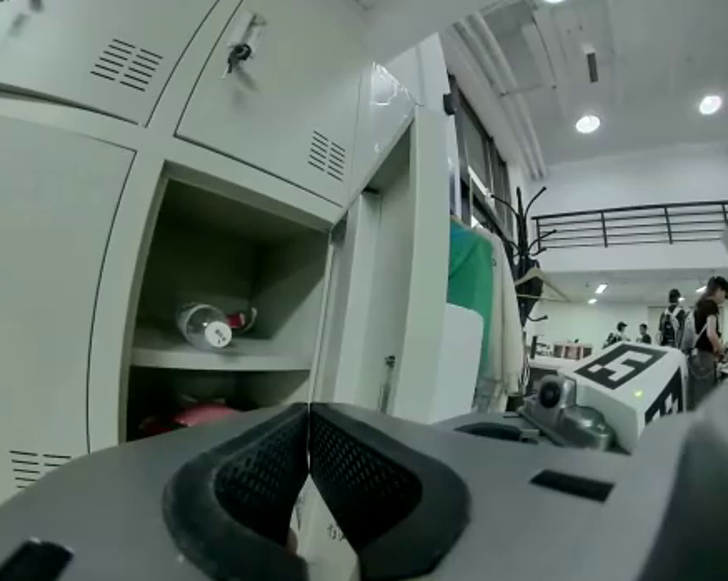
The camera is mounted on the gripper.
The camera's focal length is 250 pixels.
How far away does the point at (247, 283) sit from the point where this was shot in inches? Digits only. 24.3
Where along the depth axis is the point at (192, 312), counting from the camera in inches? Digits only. 11.7
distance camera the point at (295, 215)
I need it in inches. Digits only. 13.0
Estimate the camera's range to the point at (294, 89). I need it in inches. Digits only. 11.8
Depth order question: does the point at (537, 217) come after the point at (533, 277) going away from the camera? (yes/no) Yes
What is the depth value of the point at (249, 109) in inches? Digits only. 9.9
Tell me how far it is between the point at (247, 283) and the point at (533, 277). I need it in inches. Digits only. 52.5
